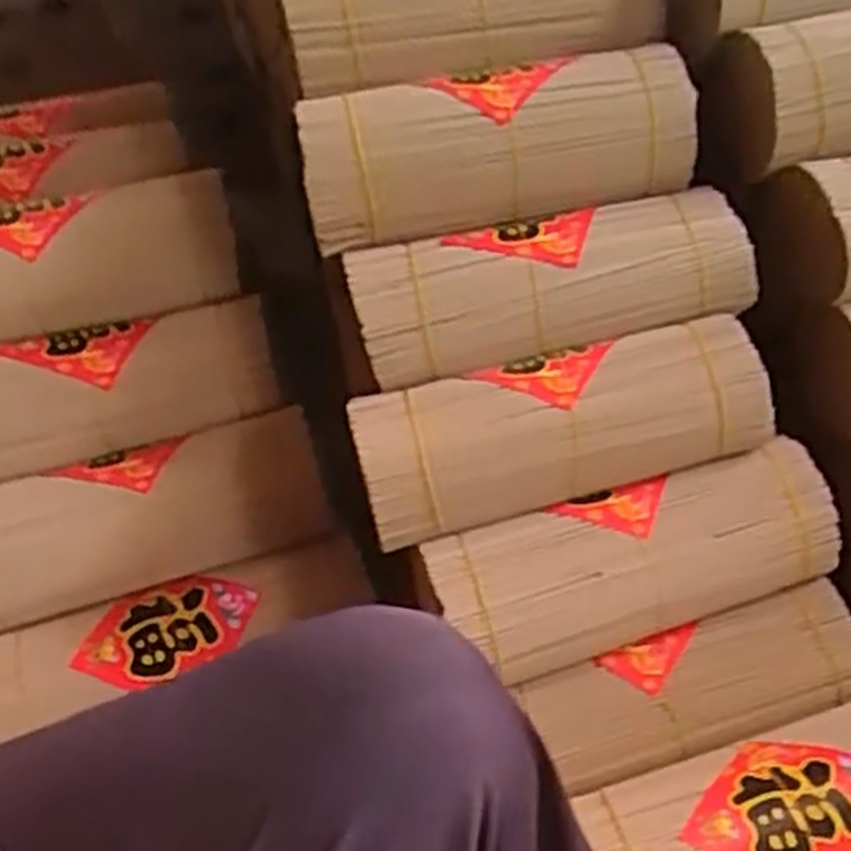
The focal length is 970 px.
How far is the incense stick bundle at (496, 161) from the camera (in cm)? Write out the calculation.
Opposite edges: (303, 179), (696, 109)
True span ~ 33.6 cm
Apparent span = sqrt((696 - 303)**2 + (179 - 109)**2) = 399 px
Distance = focal length * true span / apparent span = 970 * 33.6 / 399 = 81.7 cm
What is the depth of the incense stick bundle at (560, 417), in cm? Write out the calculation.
Opposite edges: (363, 477), (768, 377)
True span ~ 32.7 cm
Apparent span = sqrt((768 - 363)**2 + (477 - 377)**2) = 417 px
Distance = focal length * true span / apparent span = 970 * 32.7 / 417 = 76.1 cm
